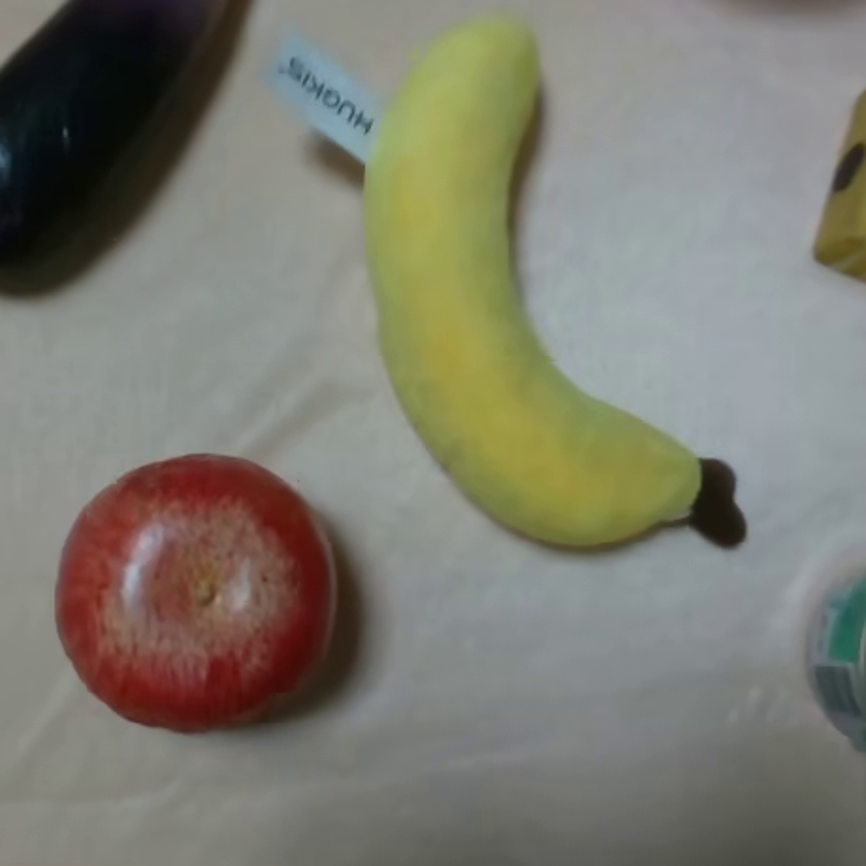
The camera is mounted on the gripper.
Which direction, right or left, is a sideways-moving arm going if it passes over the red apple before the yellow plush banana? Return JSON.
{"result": "right"}
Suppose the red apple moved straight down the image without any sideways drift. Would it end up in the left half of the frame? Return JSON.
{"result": "yes"}
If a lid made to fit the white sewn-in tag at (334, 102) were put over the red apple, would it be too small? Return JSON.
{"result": "yes"}
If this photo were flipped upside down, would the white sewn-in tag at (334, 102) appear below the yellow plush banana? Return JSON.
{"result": "yes"}
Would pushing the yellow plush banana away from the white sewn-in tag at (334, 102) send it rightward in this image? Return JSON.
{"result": "yes"}
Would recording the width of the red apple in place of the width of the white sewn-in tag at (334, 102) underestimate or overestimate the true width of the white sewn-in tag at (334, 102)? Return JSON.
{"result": "overestimate"}
